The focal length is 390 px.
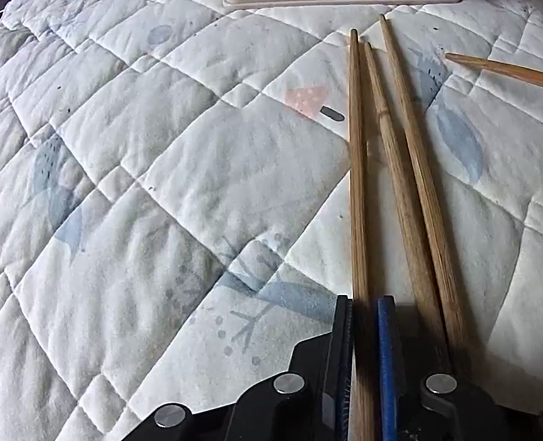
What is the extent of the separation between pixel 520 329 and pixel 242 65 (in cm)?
19.5

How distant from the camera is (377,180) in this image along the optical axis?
16.0cm

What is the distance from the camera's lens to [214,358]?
0.125 meters

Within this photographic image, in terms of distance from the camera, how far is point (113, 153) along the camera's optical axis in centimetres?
18.2

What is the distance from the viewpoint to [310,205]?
0.155m

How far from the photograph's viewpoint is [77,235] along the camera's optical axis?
15.7cm

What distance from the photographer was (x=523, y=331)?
116 millimetres

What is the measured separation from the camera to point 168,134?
0.185 metres

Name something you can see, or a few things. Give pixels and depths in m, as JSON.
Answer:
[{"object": "quilted cloth", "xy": [110, 180], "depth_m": 0.172}]

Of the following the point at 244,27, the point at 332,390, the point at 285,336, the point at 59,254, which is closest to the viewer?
the point at 332,390

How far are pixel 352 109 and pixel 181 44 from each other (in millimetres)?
129

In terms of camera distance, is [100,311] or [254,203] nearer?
[100,311]

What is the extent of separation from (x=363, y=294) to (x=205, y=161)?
0.300ft

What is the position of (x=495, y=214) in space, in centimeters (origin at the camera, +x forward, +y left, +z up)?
(14.5, -9.5, 0.2)

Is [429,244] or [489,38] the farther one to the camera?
[489,38]

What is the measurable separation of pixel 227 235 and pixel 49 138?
0.445 feet

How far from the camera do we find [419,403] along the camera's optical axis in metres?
0.072

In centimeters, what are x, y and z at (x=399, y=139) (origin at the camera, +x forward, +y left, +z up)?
(17.1, -5.9, 3.8)
